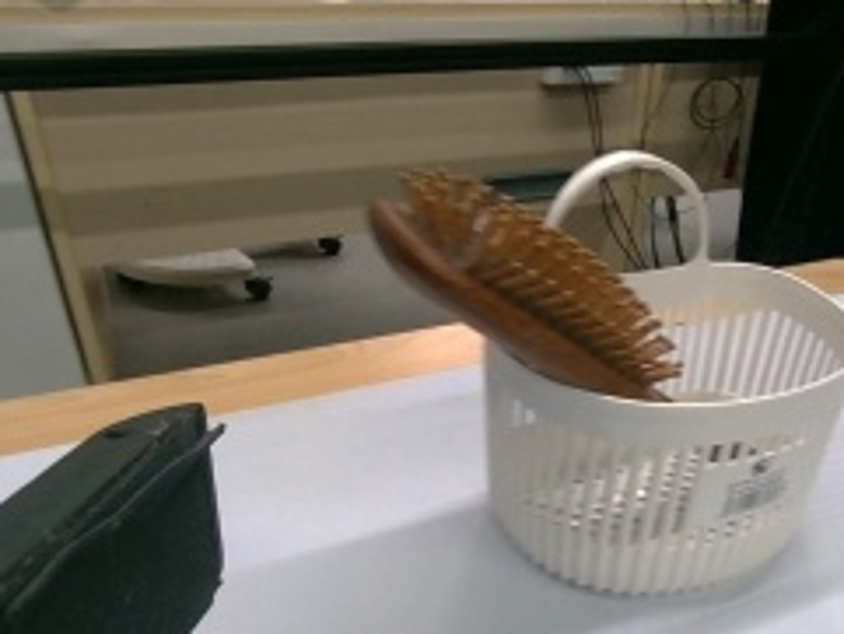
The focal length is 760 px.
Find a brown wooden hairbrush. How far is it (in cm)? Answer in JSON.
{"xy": [499, 267], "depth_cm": 23.7}
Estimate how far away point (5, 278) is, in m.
1.260
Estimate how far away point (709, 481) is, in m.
0.278
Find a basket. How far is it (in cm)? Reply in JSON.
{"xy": [646, 492], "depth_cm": 28.1}
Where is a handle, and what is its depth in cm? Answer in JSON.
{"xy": [618, 162], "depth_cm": 32.4}
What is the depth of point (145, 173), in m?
1.314
